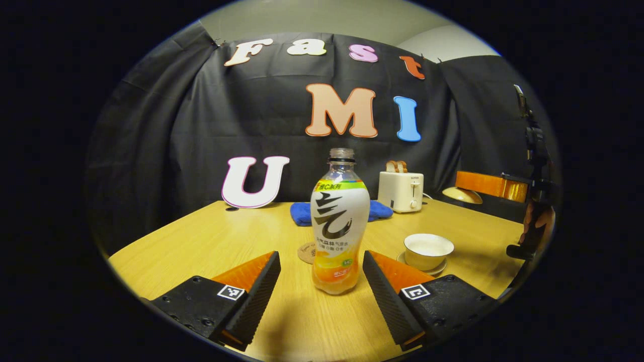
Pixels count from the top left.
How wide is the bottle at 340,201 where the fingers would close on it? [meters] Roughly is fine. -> 0.06 meters
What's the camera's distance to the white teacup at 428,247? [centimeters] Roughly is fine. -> 21 centimeters
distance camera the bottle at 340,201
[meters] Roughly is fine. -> 0.14 meters
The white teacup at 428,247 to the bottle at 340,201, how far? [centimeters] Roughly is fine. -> 21 centimeters
